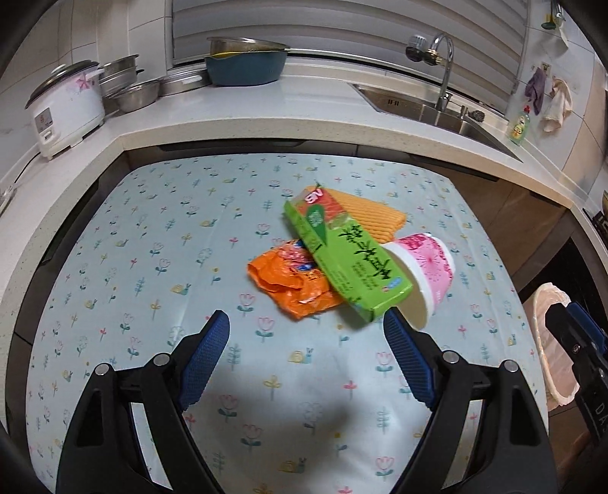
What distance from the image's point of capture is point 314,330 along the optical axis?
197 mm

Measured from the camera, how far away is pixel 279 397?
6.15 inches

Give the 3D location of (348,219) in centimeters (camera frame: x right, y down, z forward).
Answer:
(4.1, -2.5, 21.8)

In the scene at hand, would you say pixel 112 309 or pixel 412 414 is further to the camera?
pixel 112 309

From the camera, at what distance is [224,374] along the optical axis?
0.165 meters

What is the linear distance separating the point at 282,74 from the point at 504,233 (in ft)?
3.334

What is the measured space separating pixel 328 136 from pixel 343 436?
42.9cm

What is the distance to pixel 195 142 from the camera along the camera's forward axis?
1.256 feet

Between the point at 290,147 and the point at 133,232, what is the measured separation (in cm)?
30.5

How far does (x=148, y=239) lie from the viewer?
0.256 meters

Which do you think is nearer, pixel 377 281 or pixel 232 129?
pixel 377 281

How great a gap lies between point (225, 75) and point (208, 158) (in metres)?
0.372

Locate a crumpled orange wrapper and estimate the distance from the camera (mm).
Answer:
(289, 284), 199 mm

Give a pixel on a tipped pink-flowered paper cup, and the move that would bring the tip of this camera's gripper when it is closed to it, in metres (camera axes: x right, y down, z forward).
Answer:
(429, 273), offset (0.114, -0.010, 0.061)

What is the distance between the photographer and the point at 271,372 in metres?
0.170

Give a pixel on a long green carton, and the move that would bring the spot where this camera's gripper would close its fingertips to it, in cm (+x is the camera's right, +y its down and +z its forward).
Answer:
(348,262), offset (3.8, -2.1, 7.1)

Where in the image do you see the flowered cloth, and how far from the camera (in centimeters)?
(152, 236), 25.9 centimeters

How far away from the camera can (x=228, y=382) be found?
16.0cm

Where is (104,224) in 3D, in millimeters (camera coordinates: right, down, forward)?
(-320, -35, 272)

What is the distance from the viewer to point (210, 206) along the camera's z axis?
0.984 feet

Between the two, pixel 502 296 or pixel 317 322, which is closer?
pixel 317 322
